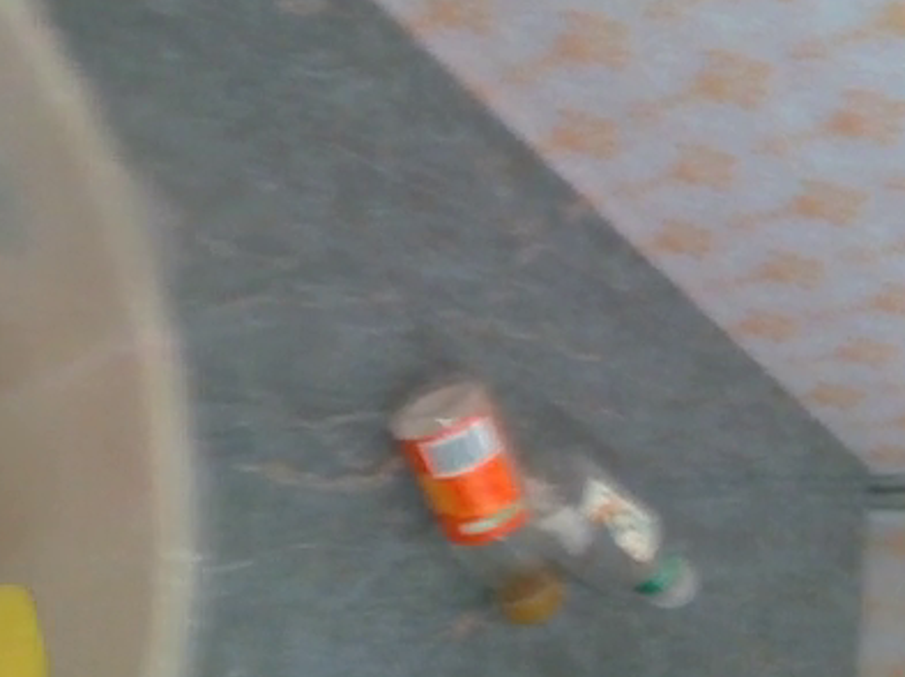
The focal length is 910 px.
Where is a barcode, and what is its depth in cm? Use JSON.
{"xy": [450, 454], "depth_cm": 51.0}
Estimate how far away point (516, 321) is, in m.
0.648
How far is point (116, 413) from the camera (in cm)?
14.2
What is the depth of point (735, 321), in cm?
84.1
